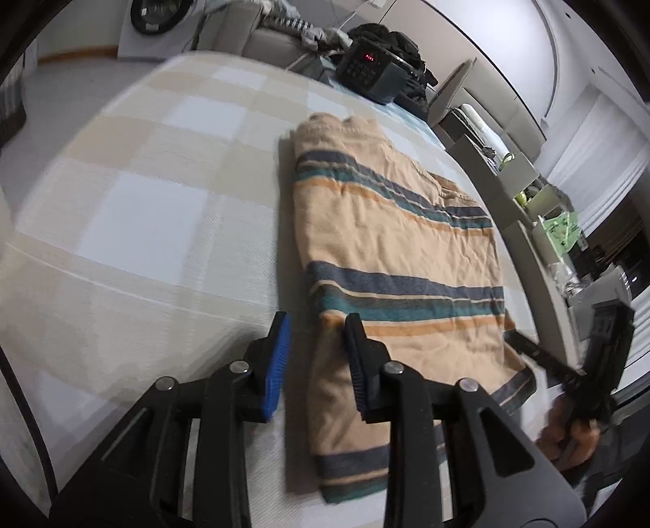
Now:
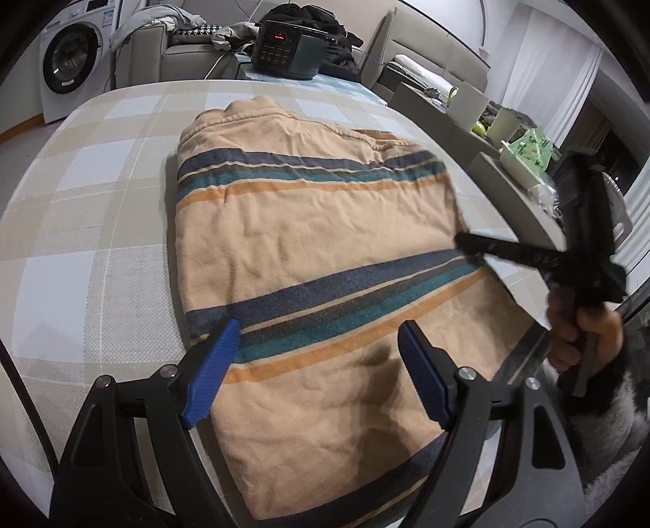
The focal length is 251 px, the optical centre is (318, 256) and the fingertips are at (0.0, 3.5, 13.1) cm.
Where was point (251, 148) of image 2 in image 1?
[360, 161]
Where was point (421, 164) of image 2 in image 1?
[473, 217]
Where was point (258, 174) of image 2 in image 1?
[366, 183]
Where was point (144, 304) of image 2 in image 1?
[252, 252]
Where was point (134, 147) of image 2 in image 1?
[246, 115]
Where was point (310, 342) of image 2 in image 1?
[387, 319]
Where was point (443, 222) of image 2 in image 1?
[482, 267]
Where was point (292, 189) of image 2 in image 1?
[387, 205]
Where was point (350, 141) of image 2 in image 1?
[425, 181]
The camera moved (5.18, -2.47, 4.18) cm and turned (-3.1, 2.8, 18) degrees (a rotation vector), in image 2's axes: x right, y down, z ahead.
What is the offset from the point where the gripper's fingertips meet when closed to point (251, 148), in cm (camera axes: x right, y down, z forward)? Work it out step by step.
In image 1: (360, 161)
Lens distortion: too large to triangulate
Depth ≈ 18.2 cm
Right of the camera ≈ -5.4 cm
Down from the camera ≈ -8.6 cm
Offset = (right, down, depth) - fingertips = (-5.4, -8.6, 18.2) - (0.0, 3.5, 13.1) = (-5.4, -12.1, 5.1) cm
If I closed now, would that point be between the fingertips? no
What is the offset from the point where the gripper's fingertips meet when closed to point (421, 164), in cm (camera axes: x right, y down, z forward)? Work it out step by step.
In image 1: (473, 217)
Lens distortion: too large to triangulate
Depth ≈ 26.2 cm
Right of the camera ≈ 12.0 cm
Down from the camera ≈ -10.8 cm
Offset = (right, down, depth) - fingertips = (12.0, -10.8, 26.2) - (0.0, 3.5, 13.1) = (12.0, -14.3, 13.1) cm
If I closed now, would that point be between the fingertips? no
